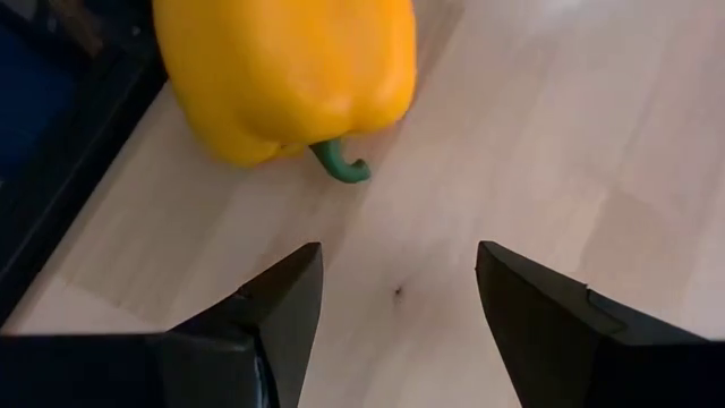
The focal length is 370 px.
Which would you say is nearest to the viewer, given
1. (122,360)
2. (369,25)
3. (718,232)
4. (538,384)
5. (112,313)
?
(122,360)

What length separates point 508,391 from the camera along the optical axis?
0.482 ft

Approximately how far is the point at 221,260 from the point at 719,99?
0.24m

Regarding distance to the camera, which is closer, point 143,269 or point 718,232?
point 143,269

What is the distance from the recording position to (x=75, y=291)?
0.451 ft

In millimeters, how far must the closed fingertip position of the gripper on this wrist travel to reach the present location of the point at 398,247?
42

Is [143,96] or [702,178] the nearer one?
[143,96]

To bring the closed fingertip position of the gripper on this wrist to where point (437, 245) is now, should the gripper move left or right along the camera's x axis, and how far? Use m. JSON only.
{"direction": "right", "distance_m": 0.022}

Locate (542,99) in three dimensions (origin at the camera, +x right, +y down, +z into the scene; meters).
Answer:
(0.083, -0.047, 0.166)

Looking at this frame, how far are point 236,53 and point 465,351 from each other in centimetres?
13.4

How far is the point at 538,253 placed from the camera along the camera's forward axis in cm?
15.5

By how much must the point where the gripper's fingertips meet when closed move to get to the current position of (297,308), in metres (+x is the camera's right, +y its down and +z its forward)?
(-0.024, 0.004, -0.031)

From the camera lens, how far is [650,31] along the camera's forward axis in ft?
0.58

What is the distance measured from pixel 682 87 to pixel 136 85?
0.24 metres

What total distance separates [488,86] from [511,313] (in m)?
0.11

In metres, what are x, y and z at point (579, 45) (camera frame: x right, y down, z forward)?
(0.104, -0.075, 0.172)

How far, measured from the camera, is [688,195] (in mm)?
166

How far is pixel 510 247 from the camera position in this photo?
15.4cm

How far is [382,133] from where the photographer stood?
6.15 inches

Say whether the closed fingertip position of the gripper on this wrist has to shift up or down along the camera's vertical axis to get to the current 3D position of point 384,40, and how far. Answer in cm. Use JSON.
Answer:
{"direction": "up", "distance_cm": 6.4}

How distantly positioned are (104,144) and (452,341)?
6.22 inches

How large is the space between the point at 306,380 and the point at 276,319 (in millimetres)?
90

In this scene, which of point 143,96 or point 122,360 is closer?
point 122,360

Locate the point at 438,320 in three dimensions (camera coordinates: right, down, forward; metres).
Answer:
(0.032, 0.047, 0.148)

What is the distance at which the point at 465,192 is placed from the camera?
0.512 ft

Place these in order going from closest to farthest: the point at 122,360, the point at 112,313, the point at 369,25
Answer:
the point at 122,360 → the point at 369,25 → the point at 112,313

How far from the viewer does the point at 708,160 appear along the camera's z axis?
0.558ft
